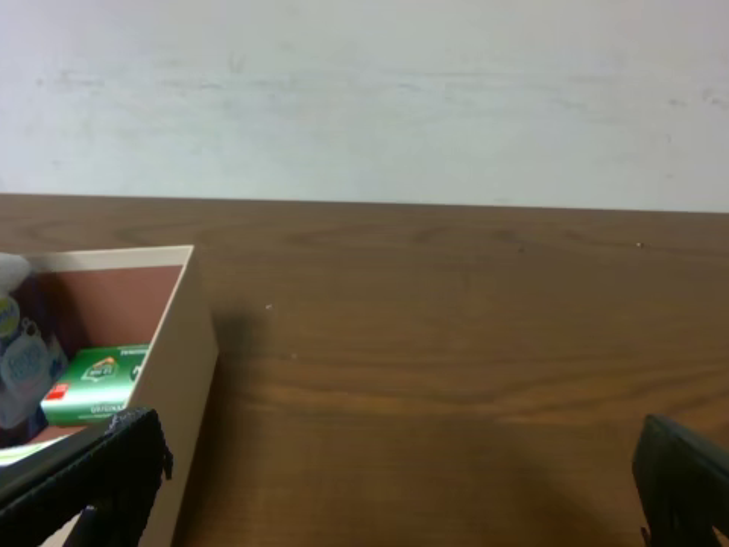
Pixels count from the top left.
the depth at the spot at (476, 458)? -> The distance between the camera and the spot at (476, 458) comes out to 11.4 inches.
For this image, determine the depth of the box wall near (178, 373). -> Measured from the camera, the box wall near (178, 373) is 11.1 inches away.
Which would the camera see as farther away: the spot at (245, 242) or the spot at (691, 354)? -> Of the spot at (245, 242) and the spot at (691, 354), the one farther from the camera is the spot at (245, 242).
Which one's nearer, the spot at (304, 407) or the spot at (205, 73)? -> Measured from the camera, the closer of the spot at (304, 407) and the spot at (205, 73) is the spot at (304, 407).
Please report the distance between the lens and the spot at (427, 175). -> Relative to the camera, the spot at (427, 175) sits at a depth of 23.2 inches.
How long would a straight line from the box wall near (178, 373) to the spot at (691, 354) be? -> A string stretched from the box wall near (178, 373) to the spot at (691, 354) would measure 14.2 inches.
